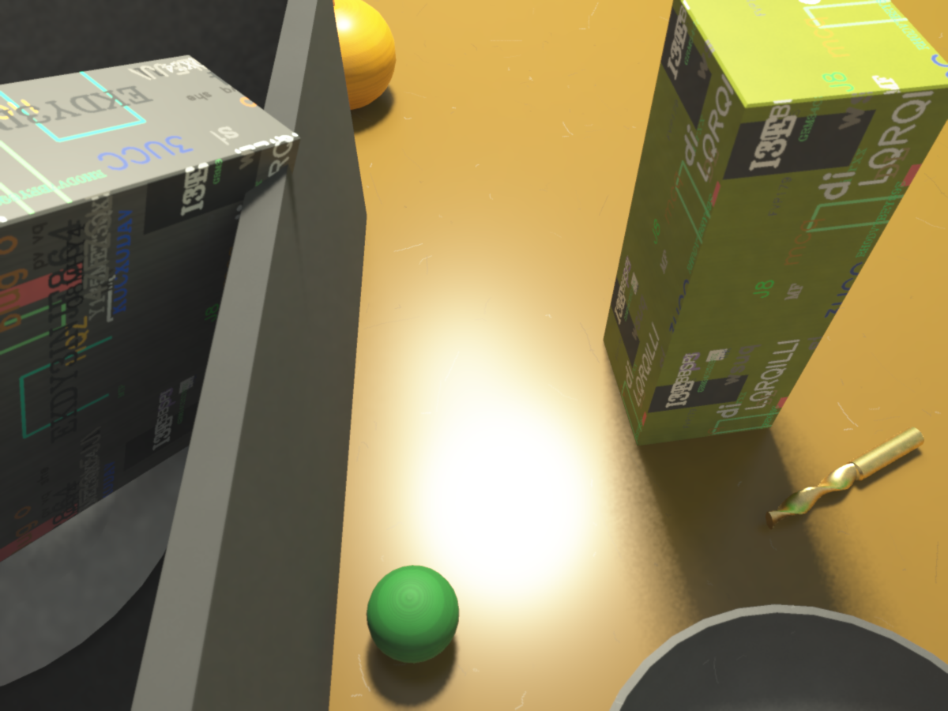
Depth of the ball at <412, 614> from the viewer (inches)?

12.2 inches

Of the spot at <374, 255> and the spot at <858, 654>, which lies nearer to the camera?

the spot at <858, 654>

What distance is the spot at <176, 523> from the camera at (inches)?

7.6 inches

